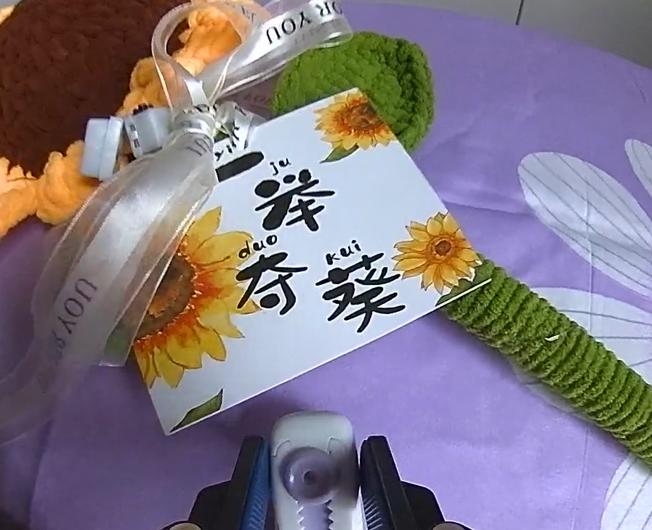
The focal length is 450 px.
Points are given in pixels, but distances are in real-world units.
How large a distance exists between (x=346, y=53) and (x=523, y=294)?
131 mm

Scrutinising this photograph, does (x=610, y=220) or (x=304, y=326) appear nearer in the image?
(x=304, y=326)

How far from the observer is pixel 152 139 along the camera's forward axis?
150mm

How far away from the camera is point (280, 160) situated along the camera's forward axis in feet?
0.505

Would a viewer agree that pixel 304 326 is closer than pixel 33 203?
Yes

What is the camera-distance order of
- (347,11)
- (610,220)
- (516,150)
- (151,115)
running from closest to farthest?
(151,115)
(610,220)
(516,150)
(347,11)

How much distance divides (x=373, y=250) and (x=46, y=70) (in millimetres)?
157

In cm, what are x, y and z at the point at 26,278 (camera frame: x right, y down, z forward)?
(-14.3, 0.1, 18.1)

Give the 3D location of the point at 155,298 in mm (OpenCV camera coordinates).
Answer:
(-54, 10, 136)

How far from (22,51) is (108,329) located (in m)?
0.139

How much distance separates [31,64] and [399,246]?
6.79 inches

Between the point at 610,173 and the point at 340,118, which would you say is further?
the point at 610,173

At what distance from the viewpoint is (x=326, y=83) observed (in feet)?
0.574

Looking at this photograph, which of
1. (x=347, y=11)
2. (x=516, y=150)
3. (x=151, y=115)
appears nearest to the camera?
(x=151, y=115)

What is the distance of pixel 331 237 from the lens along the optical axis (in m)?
0.141

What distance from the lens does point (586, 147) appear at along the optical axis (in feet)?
0.655

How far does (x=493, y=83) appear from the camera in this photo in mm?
223

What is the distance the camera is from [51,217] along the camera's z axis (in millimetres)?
168

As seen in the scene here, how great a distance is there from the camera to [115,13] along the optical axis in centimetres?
16.4

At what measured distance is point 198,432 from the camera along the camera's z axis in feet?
0.462

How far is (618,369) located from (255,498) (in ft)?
0.391

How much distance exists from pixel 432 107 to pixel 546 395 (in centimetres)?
13.4

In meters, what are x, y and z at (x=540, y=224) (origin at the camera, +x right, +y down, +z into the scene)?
(0.091, -0.020, 0.176)
